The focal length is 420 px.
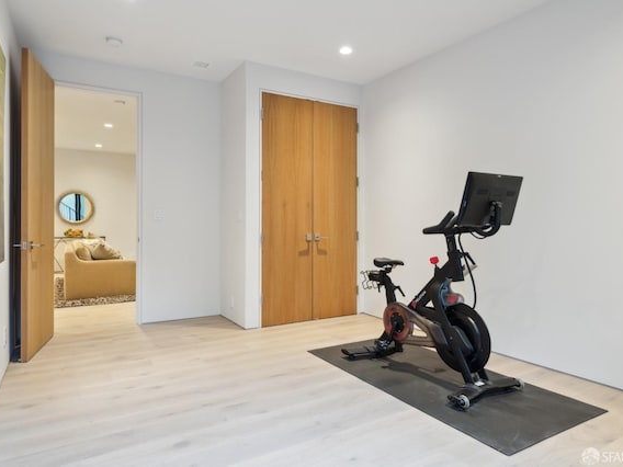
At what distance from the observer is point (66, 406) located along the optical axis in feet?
8.08

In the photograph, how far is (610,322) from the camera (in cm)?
279

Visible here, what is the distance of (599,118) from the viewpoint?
2.85 metres

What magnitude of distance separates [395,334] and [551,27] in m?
2.53

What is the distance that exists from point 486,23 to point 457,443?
3.14 m

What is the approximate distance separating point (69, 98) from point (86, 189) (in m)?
4.15

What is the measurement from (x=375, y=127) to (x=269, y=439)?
367 centimetres

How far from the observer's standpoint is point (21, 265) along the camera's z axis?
3186mm

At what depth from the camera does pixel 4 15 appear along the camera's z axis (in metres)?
2.96

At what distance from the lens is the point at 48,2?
310 cm

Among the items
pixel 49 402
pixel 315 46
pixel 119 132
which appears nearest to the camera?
pixel 49 402

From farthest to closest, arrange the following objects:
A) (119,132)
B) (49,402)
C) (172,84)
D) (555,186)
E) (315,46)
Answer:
(119,132), (172,84), (315,46), (555,186), (49,402)

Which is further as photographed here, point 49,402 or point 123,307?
point 123,307

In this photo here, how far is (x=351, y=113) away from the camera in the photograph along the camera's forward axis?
4.97m

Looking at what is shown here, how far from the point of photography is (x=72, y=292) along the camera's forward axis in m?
5.76

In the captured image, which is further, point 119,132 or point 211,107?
point 119,132

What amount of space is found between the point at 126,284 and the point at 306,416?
15.0ft

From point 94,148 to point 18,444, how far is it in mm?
8037

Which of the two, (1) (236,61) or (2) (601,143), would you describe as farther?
(1) (236,61)

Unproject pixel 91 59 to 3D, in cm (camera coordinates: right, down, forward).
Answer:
(-220, -174, 419)

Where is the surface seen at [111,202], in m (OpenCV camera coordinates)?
(-4.46, -0.70, 9.34)

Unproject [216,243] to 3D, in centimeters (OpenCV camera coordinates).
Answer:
(-111, 12, 491)

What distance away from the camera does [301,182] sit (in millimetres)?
4616
